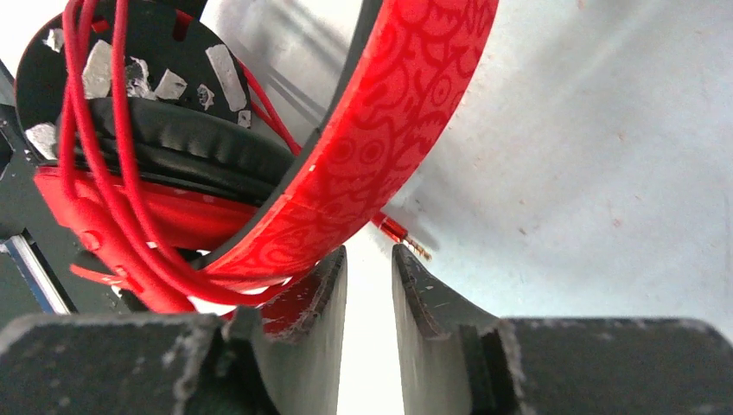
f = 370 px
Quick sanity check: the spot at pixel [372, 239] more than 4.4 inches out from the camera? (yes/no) yes
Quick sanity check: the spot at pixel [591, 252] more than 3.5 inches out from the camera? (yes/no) yes
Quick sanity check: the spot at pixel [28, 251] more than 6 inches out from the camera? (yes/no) yes
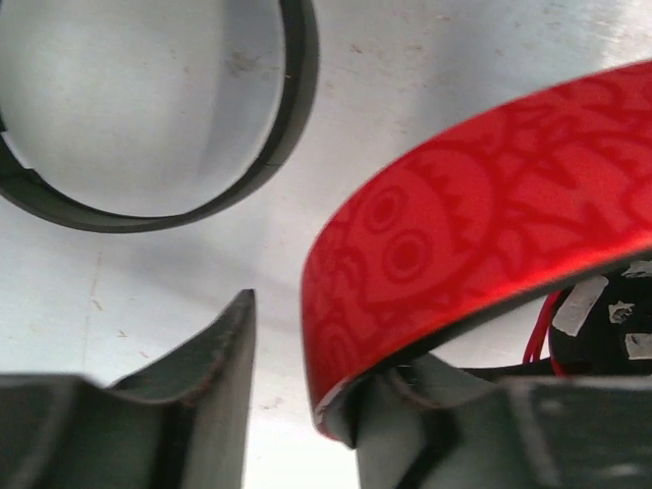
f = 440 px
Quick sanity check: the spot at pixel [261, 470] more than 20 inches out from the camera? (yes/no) no
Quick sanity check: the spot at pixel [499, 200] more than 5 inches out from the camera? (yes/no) no
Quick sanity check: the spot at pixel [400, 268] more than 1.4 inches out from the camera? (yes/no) yes
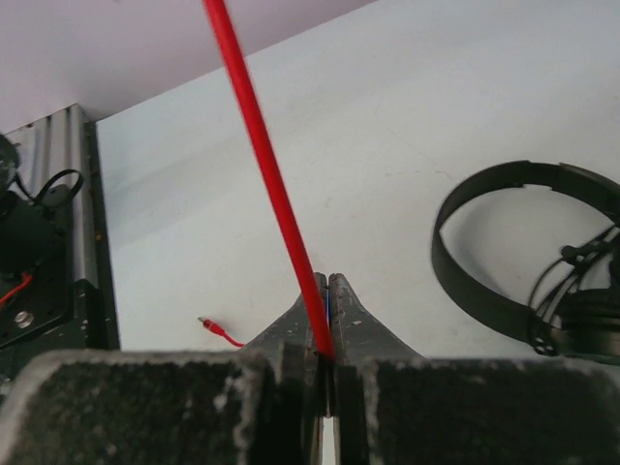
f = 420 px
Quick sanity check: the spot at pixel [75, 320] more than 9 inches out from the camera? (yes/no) yes
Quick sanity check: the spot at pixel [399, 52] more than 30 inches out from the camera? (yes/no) no
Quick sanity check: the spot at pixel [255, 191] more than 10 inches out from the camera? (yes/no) yes
